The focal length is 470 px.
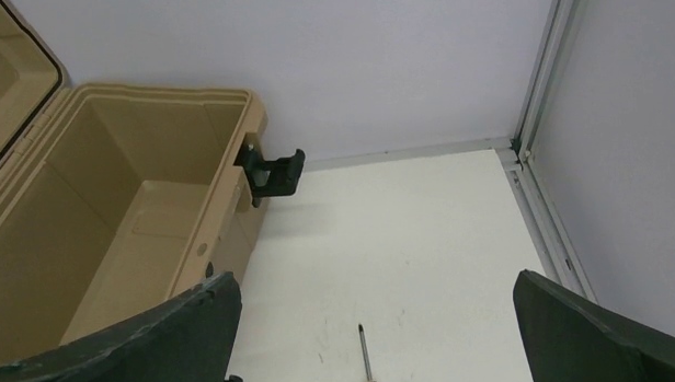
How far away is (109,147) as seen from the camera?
2.130ft

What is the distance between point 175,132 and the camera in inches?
24.75

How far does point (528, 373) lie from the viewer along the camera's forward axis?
19.48 inches

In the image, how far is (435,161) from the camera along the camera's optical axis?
0.706 meters

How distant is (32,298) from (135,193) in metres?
0.211

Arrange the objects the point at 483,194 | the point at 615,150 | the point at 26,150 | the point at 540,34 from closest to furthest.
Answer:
the point at 615,150, the point at 26,150, the point at 540,34, the point at 483,194

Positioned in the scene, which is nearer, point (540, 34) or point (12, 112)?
point (12, 112)

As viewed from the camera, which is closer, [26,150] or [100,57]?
[26,150]

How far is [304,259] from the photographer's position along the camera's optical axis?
0.621 metres

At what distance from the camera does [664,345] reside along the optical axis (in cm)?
8.0

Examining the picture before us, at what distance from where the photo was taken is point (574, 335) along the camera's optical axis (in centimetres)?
9.8

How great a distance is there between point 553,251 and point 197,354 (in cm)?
59.5

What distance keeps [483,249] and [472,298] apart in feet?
0.243

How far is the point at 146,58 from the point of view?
597 millimetres

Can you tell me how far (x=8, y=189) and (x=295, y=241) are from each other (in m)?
0.314

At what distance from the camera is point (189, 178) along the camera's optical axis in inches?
27.69

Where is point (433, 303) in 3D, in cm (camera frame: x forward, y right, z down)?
(56.1, 11.7, 13.8)

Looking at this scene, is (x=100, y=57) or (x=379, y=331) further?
(x=100, y=57)

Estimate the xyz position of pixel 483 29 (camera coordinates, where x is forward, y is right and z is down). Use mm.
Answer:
(584, 182, -200)

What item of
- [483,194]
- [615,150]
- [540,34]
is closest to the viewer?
[615,150]

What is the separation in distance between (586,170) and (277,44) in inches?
16.14

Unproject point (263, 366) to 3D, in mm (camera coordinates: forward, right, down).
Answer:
(537, -84, 200)

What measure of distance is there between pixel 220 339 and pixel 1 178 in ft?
1.631
